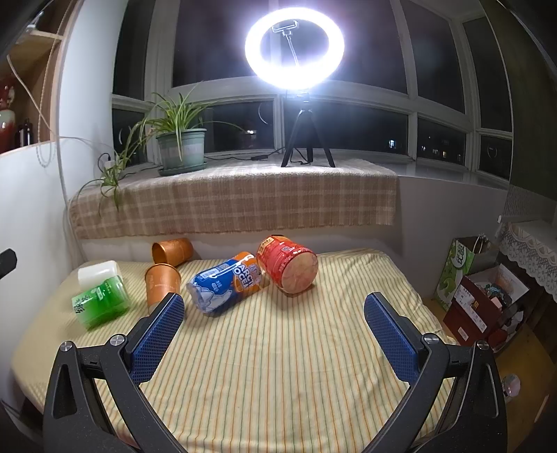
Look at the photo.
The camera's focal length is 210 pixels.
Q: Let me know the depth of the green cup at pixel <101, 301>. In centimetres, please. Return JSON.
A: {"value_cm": 27.0}
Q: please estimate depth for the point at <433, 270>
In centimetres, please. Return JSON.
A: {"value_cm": 58.7}
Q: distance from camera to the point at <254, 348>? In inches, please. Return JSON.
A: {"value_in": 10.5}
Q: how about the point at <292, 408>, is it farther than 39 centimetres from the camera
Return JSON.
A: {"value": false}
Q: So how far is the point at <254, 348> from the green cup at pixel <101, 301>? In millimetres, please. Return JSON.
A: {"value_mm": 279}
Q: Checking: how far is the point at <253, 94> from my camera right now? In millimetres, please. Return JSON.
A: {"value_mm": 988}
